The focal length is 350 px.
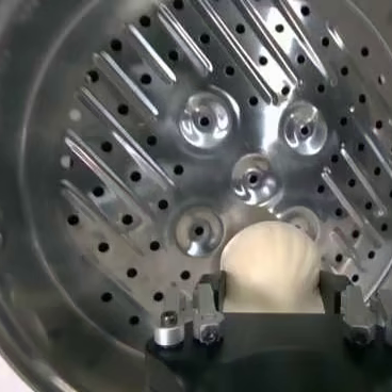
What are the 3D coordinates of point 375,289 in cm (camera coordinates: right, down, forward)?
(14.5, 7.6, 26.4)

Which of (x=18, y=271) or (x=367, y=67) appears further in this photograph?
(x=367, y=67)

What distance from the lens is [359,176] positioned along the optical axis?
0.26 m

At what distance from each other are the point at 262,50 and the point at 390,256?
0.19 meters

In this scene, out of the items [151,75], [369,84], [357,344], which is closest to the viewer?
[357,344]

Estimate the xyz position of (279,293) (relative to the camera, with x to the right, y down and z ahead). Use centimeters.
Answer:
(5.3, 6.2, 21.9)

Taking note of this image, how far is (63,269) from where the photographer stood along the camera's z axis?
0.754ft

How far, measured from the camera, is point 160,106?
22.7cm

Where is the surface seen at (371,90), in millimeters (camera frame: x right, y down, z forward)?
(131, -79, 246)

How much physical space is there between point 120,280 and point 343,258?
0.542 ft

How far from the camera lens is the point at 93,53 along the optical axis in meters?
0.22

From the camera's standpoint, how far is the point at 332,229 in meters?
0.26

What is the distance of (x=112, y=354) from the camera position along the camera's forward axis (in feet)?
0.75

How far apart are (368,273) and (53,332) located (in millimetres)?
221

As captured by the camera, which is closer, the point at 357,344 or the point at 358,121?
the point at 357,344

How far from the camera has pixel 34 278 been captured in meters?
0.21

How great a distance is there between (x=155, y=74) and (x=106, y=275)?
0.13 metres

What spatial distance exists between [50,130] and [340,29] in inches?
7.87

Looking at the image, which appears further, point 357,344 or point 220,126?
point 220,126

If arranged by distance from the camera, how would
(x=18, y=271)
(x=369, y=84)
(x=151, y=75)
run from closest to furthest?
1. (x=18, y=271)
2. (x=151, y=75)
3. (x=369, y=84)

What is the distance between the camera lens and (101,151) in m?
0.23

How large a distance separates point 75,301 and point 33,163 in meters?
0.09

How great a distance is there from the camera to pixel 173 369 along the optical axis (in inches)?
5.06
